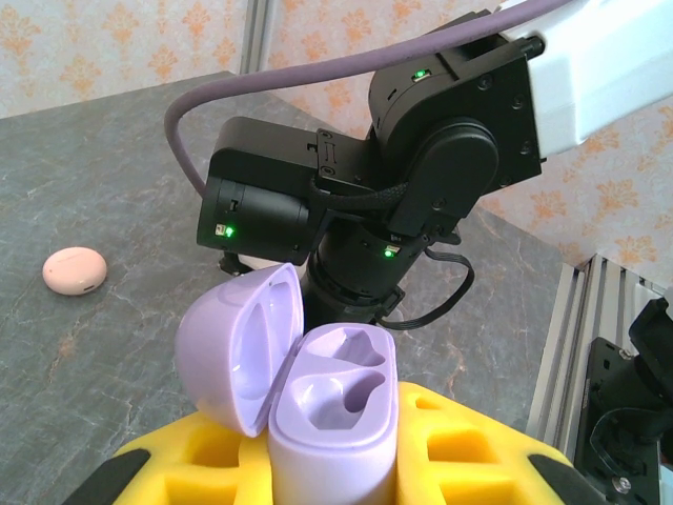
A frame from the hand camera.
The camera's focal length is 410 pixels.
Give the depth of the open lilac plastic charging case near (335, 399) relative to the camera. In centimetres, please. Roughly is fine. About 8 cm
At what distance from the camera does point (167, 337) appear (centimetres)? Roughly is fine. About 36 cm
Tell me the distance from the camera to point (612, 217). In centimetres, please. Roughly is fine. About 63 cm
How far off is point (220, 242) from whoever took this picture (centimetres)? Roughly is fine. About 21 cm
Of point (297, 110) and point (290, 76), which is a longer way from the camera? Point (297, 110)
